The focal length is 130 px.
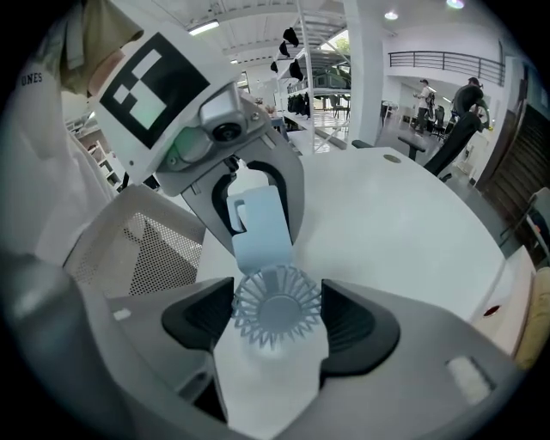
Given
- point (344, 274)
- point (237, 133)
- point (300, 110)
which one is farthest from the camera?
point (300, 110)

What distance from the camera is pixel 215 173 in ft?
0.365

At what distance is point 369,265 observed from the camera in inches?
5.42

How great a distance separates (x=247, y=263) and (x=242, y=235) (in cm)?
2.7

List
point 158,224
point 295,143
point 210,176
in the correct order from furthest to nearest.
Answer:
point 295,143
point 158,224
point 210,176

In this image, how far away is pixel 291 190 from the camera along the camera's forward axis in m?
0.126

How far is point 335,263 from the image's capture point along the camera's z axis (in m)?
0.149

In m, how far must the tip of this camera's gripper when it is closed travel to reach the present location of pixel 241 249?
0.036

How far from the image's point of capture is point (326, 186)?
0.830 ft

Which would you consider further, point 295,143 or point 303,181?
point 295,143

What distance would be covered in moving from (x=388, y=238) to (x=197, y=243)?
31.5 cm

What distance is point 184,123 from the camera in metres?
0.069

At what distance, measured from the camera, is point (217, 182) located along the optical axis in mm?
115

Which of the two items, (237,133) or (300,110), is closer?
(237,133)

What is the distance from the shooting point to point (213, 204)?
0.396 feet

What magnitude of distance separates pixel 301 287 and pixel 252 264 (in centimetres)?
6.1

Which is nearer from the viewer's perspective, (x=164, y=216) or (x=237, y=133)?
(x=237, y=133)

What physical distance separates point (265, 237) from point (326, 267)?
0.288 feet

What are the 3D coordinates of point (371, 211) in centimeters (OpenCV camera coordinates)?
(16.0, -0.6, 19.4)

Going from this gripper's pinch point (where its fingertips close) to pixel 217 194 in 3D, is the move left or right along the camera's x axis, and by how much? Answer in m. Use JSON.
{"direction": "left", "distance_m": 0.055}

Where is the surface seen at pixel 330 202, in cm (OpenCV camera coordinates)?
(9.3, -2.4, 22.3)

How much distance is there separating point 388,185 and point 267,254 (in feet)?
0.969

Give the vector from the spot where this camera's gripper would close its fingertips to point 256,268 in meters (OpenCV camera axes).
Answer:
(-0.014, -0.003, 0.008)

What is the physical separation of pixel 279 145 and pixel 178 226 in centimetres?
20.4

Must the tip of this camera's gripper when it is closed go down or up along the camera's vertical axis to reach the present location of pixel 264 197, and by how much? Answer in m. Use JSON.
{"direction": "up", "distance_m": 0.071}

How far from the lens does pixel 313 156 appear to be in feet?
1.140

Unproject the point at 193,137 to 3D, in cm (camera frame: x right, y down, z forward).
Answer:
(-7.0, -6.4, 8.6)
